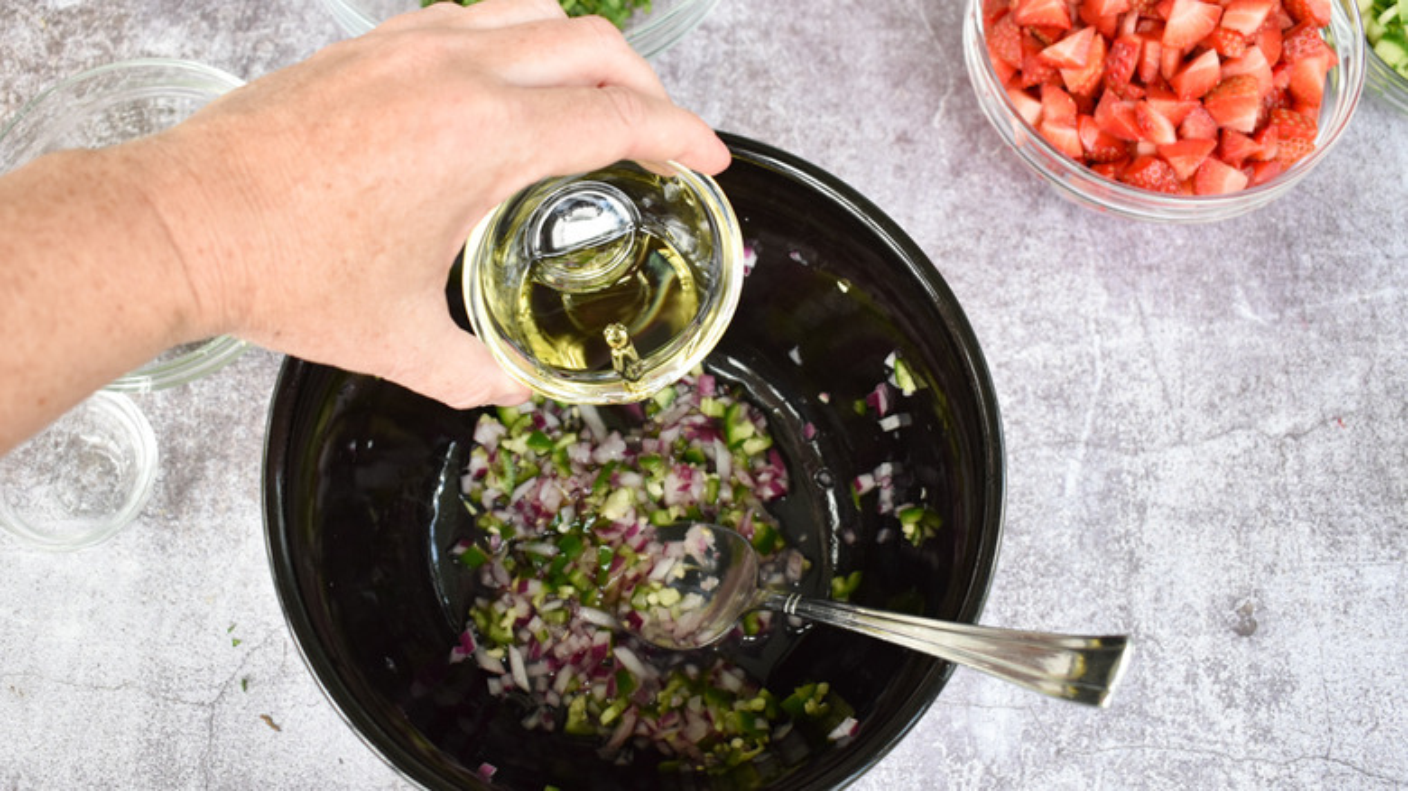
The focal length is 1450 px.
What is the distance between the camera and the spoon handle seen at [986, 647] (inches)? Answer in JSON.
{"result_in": 20.5}
